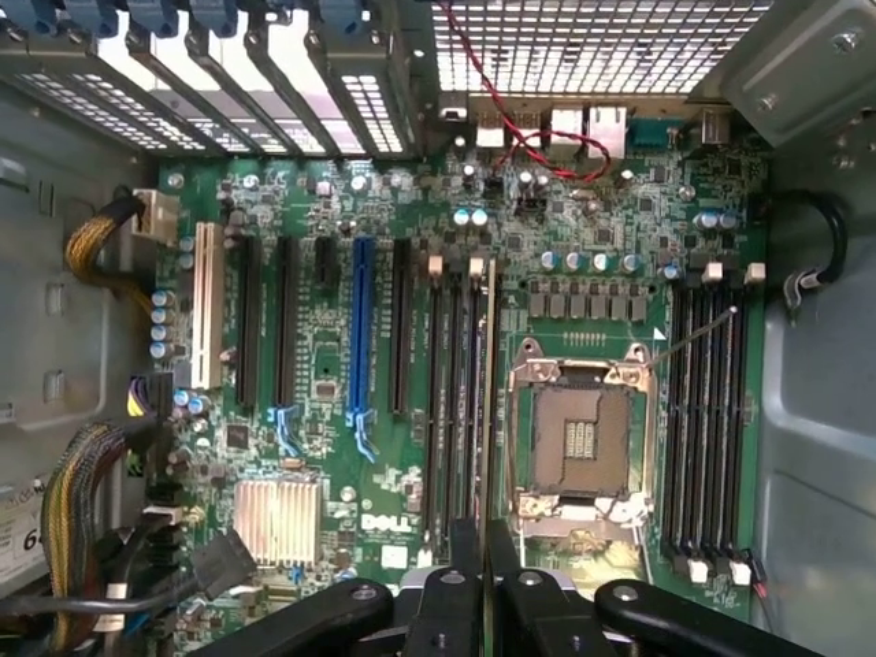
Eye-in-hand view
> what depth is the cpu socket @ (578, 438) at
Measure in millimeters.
280 mm.
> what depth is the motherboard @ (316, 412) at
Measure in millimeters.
290 mm.
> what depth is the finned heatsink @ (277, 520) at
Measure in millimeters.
283 mm.
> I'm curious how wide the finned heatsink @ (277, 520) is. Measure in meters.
0.045 m.
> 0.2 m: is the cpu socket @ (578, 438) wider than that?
No.
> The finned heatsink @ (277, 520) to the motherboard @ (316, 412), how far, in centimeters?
6.0 cm.
